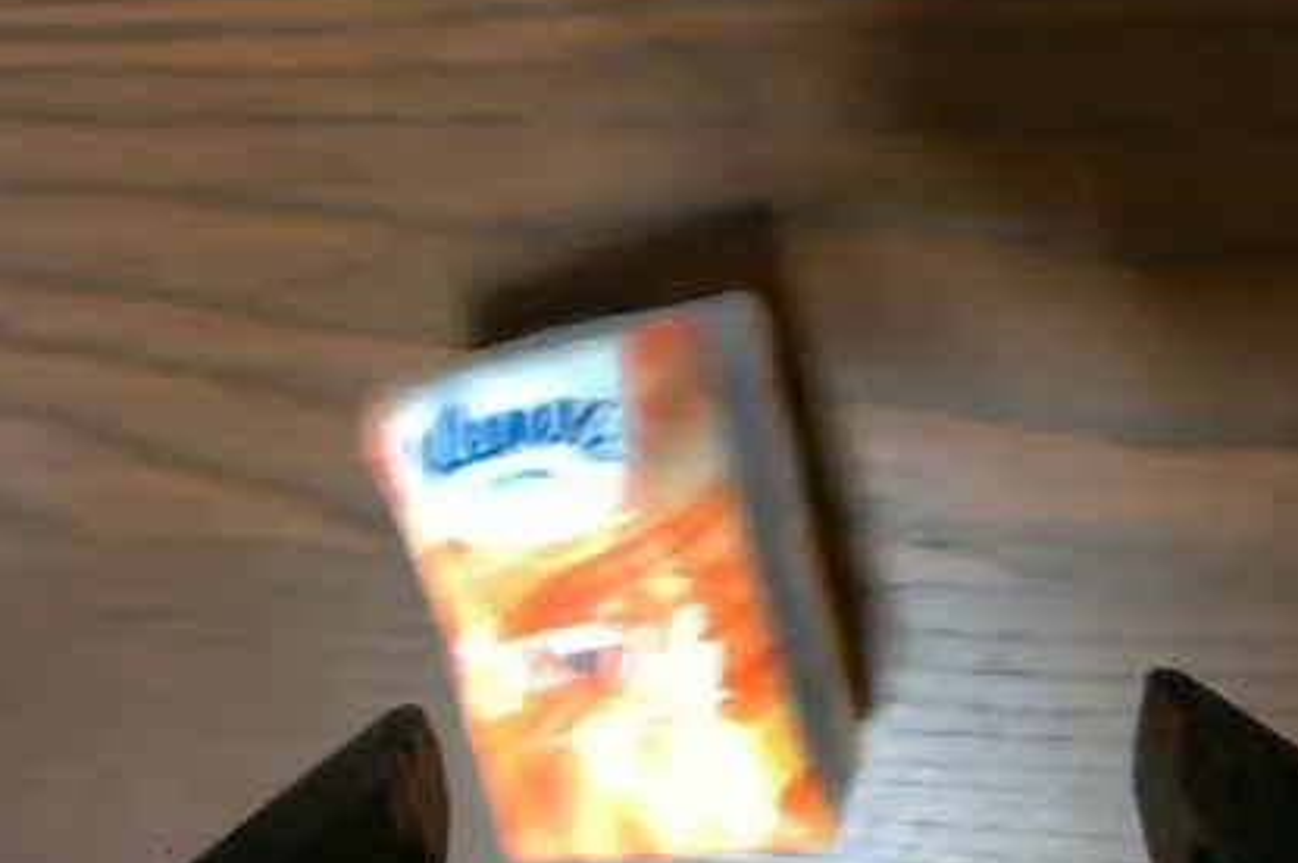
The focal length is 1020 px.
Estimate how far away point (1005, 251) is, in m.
0.14
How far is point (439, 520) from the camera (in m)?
0.13
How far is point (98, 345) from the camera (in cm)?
17.6
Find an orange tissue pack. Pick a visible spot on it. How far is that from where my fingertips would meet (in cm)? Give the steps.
Where the fingertips would meet: pixel (761, 784), depth ≈ 9.5 cm
Orange tissue pack: pixel (617, 589), depth ≈ 12.9 cm
Forward = object depth − fingertip depth = 12.9 − 9.5 = 3.4 cm
Right of the fingertips ≈ -1.8 cm
Down from the fingertips ≈ -1.2 cm
Distance = √(forward² + right² + down²) = √(3.4² + (-1.8)² + (-1.2)²) = 4.0 cm
